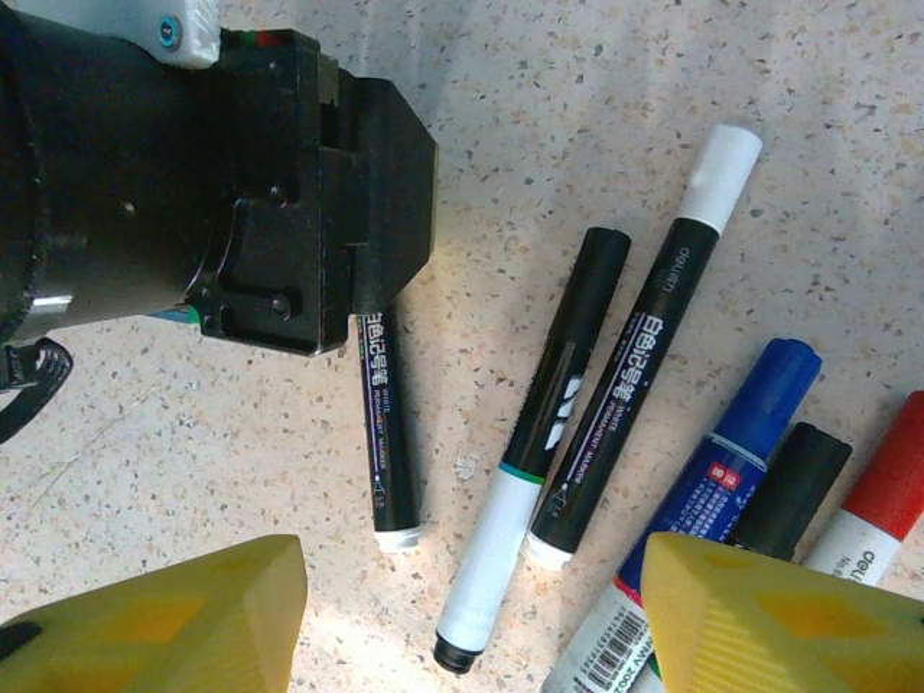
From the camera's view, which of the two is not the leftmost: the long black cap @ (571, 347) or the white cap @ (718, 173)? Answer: The white cap.
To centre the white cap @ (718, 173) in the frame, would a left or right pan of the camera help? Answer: Right.
